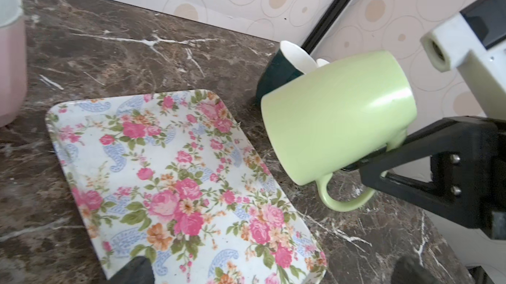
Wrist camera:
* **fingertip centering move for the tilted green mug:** 47 mm to the right, then 15 mm up
